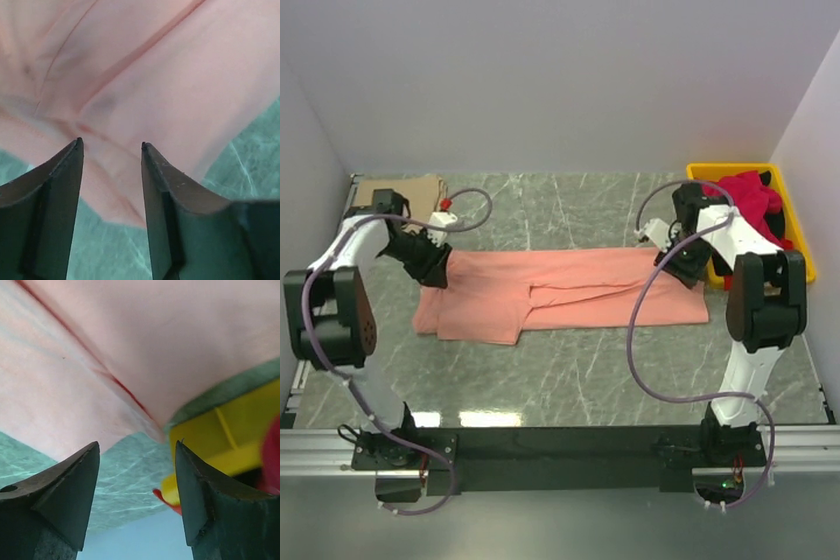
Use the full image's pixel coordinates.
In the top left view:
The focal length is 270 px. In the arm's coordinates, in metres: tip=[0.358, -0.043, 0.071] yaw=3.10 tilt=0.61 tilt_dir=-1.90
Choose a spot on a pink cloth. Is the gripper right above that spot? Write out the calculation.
Pink cloth: pixel (179, 51)
Where the gripper would land: (99, 114)
Error right in the picture ≈ 0.063 m
Error up in the picture ≈ 0.048 m
Picture right, in the arm's axes = (cos(yaw), sin(yaw)) = (cos(3.10), sin(3.10)) = (-0.999, 0.042)
Picture up, in the arm's axes = (-sin(yaw), cos(yaw)) = (-0.042, -0.999)
Move = error right × picture right + error up × picture up = 0.063 × (-0.999, 0.042) + 0.048 × (-0.042, -0.999) = (-0.065, -0.045) m
Goal = tip + move = (0.358, -0.043) + (-0.065, -0.045) = (0.293, -0.088) m
Distance to move = √((-0.065)² + (-0.045)²) = 0.079 m
Lined up (within 0.02 m)? 0.079 ≥ 0.02, so no
